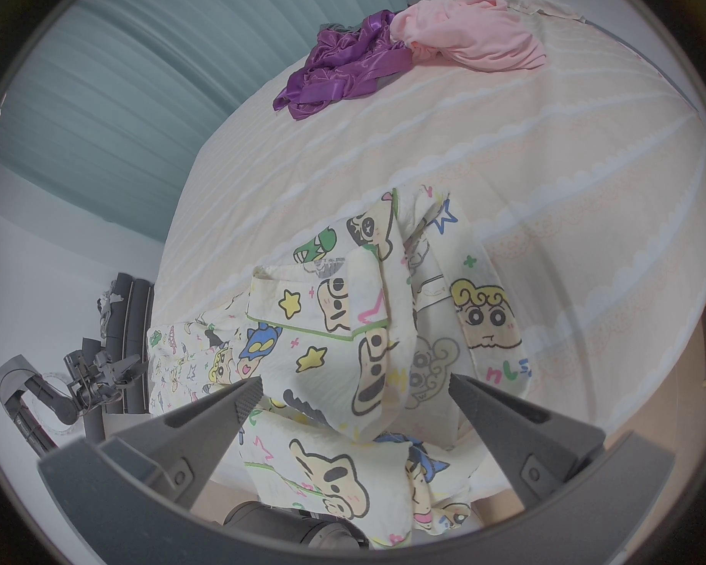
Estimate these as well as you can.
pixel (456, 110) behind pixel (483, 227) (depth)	3.4 cm.
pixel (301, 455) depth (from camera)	8.0 cm.
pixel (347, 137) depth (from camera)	20.8 cm.
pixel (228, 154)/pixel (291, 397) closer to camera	Pixel (291, 397).
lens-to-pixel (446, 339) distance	10.8 cm.
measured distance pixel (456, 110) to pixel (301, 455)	30.3 cm.
